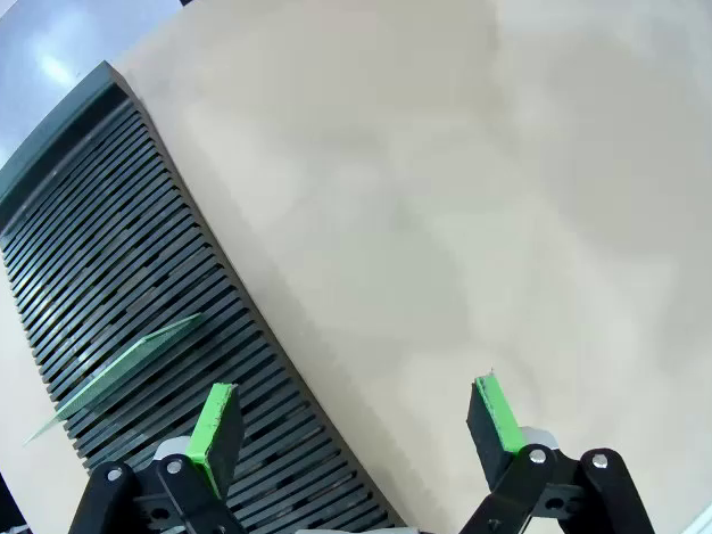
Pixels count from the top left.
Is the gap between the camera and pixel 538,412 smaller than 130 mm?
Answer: no
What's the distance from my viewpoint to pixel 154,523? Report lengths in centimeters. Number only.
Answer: 8.4
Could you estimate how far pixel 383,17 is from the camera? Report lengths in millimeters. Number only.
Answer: 268
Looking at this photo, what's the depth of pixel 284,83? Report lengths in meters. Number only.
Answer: 0.267
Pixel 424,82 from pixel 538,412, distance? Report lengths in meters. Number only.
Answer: 0.223
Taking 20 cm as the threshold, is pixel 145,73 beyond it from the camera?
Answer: yes
